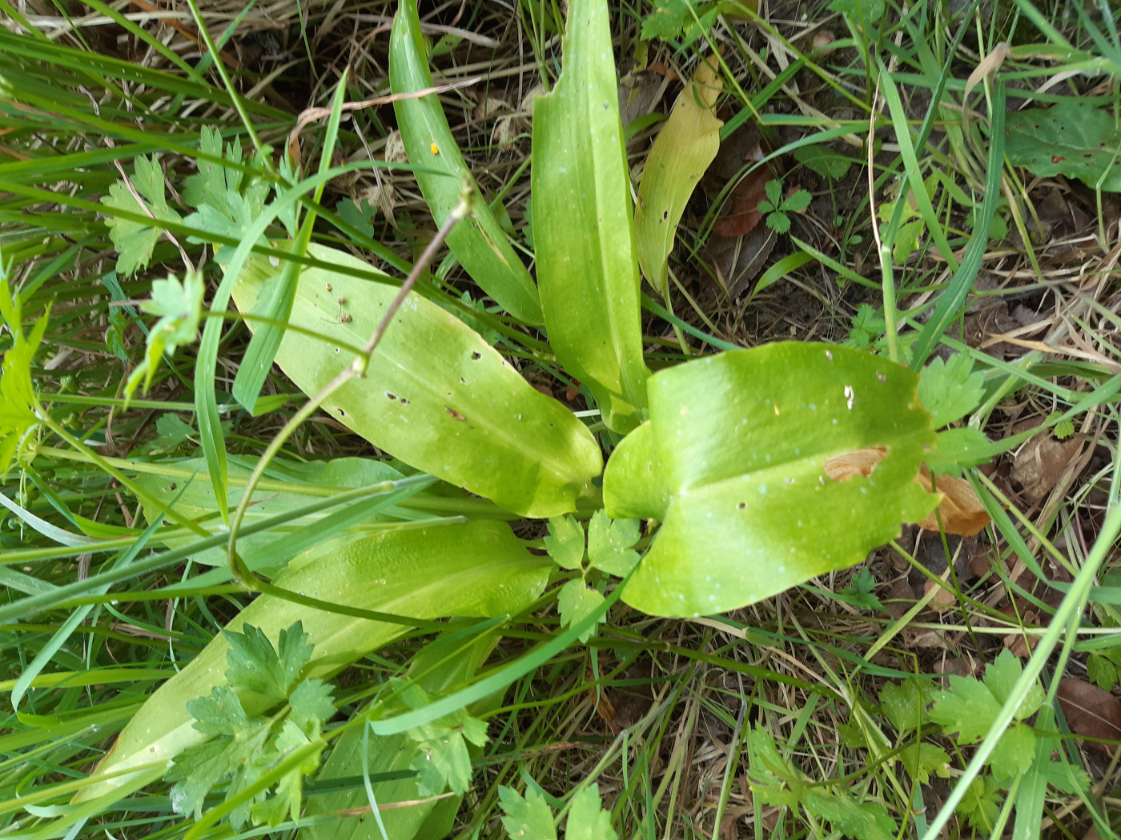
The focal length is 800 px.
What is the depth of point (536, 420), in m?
0.295
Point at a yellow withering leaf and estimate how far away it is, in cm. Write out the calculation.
Pixel: (677, 168)
Opposite edges: (646, 278), (713, 56)
Span in pixels = sqrt((713 - 646)**2 + (278 - 56)**2) = 232 px
Physical span ~ 9.5 cm
Distance = focal length * physical span / span in pixels = 800 * 9.5 / 232 = 32.8 cm
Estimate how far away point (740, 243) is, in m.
0.353
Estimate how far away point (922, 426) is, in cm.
22.8
